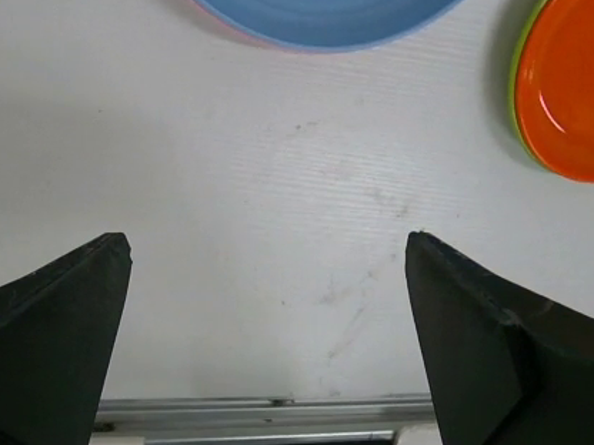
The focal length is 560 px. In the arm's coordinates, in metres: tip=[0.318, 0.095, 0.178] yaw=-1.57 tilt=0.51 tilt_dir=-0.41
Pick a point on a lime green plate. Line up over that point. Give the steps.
Lime green plate: pixel (519, 50)
Going straight down, the gripper lands at: (205, 85)
Offset right in the picture ≈ 0.178 m
Offset up in the picture ≈ 0.014 m
Picture right, in the arm's axes = (cos(yaw), sin(yaw)) = (cos(-1.57), sin(-1.57)) = (0.001, -1.000)
Picture up, in the arm's axes = (-sin(yaw), cos(yaw)) = (1.000, 0.001)
Move = offset right * picture right + offset up * picture up = 0.178 * (0.001, -1.000) + 0.014 * (1.000, 0.001) = (0.014, -0.178) m
New position = tip + move = (0.318, 0.095) + (0.014, -0.178) = (0.332, -0.083) m
Length of the move = sqrt(0.014^2 + (-0.178)^2) = 0.179 m
Already lined up (within 0.02 m)? 0.179 >= 0.02, so no
